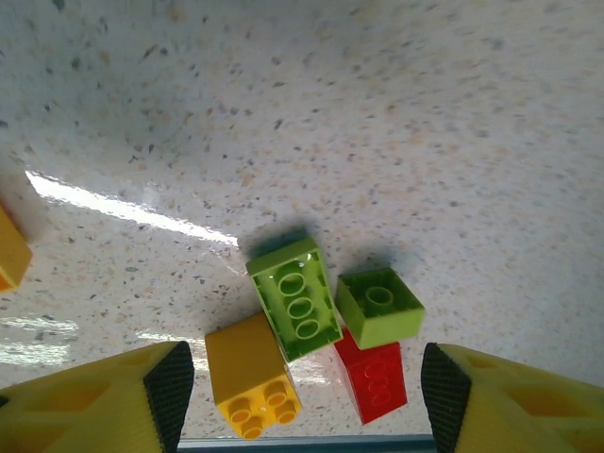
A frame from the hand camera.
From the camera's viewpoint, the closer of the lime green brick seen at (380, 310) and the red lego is the lime green brick.
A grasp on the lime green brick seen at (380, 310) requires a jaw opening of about 37 millimetres.
